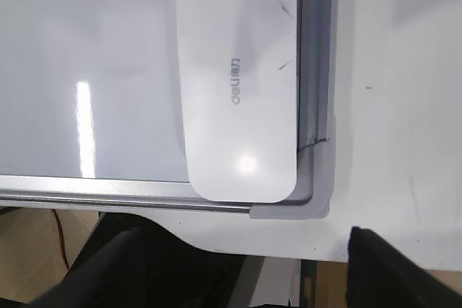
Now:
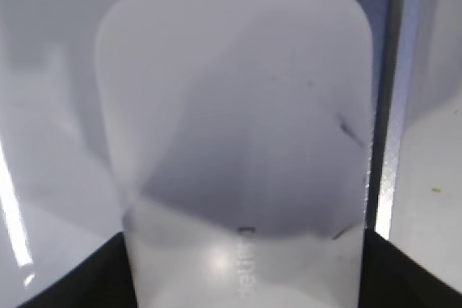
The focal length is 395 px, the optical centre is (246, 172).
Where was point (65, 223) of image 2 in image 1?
[151, 92]
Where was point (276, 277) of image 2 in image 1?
[251, 93]
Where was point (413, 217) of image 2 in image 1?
[355, 107]
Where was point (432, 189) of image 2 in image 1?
[365, 87]
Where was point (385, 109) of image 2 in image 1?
[326, 26]
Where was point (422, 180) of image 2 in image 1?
[359, 80]
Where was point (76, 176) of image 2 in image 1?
[160, 63]
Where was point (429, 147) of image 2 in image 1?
[361, 57]
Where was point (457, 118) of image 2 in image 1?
[376, 38]
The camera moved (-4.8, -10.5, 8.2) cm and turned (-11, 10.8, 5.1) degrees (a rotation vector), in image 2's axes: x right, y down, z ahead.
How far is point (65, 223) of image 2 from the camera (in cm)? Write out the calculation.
Same point in image 1: (151, 92)
Lens distortion: small
Corrected for the turn = (151, 92) rotated by (11, -10.8, -5.1) degrees = (47, 13)
Shift in y = 13 - 223 = -210 px
Pixels from centre = 13 - 172 = -159 px
Depth = (focal length * move down - pixels from centre * move ahead) / shift = (395 * (-10.5) - (-159) * 8.2) / (-210) = (-4147.5 - (-1303.8)) / (-210) = -2843.7 / (-210) = 13.5 cm
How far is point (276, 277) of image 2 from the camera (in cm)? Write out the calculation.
Same point in image 1: (251, 93)
Lens distortion: small
Corrected for the turn = (251, 93) rotated by (11, -10.8, -5.1) degrees = (162, 11)
Shift in y = 11 - 277 = -266 px
Pixels from centre = 11 - 172 = -161 px
Depth = (focal length * move down - pixels from centre * move ahead) / shift = (395 * (-10.5) - (-161) * 8.2) / (-266) = (-4147.5 - (-1320.2)) / (-266) = -2827.3 / (-266) = 10.6 cm
